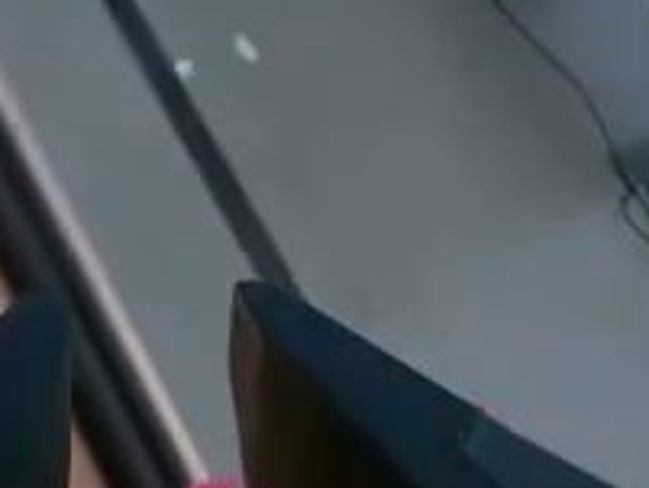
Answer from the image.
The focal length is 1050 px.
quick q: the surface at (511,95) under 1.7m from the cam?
No.
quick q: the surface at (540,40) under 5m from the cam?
Yes.
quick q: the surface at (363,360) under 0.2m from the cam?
Yes.
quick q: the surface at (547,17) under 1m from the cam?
No.
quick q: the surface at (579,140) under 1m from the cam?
No.
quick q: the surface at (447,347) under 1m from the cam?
No.
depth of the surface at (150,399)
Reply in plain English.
Its depth is about 0.34m.
